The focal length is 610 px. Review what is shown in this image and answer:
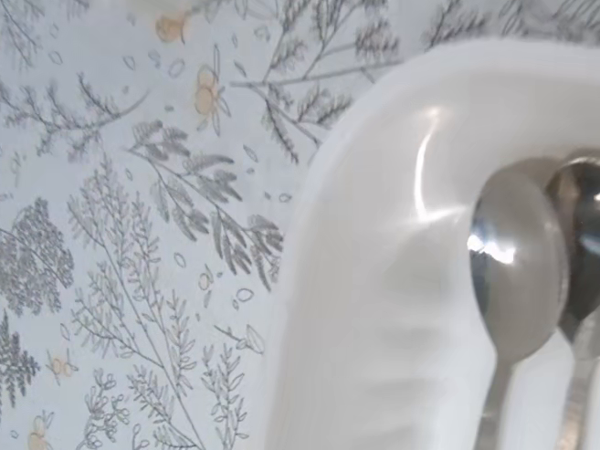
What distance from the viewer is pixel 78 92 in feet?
1.12

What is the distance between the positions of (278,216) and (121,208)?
96 mm

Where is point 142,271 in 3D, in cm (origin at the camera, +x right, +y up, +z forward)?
(-6.2, -2.1, 30.6)

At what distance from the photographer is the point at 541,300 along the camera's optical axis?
0.16 metres

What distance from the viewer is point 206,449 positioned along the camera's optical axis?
273 mm

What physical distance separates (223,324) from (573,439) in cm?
15.4

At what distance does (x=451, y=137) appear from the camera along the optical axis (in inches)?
5.61

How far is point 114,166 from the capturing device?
32.1cm

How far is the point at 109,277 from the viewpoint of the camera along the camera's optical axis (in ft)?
1.06

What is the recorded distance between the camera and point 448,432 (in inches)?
7.32

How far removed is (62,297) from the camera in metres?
0.35

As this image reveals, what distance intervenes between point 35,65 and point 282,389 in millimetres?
265

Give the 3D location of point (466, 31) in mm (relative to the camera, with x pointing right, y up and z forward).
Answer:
(52, 56, 194)

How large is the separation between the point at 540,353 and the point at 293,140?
121 millimetres

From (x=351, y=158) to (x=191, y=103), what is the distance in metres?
0.15

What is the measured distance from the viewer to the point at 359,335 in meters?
0.16

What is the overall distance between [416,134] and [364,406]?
0.241 feet

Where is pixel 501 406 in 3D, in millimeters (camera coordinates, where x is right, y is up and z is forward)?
(59, -51, 173)
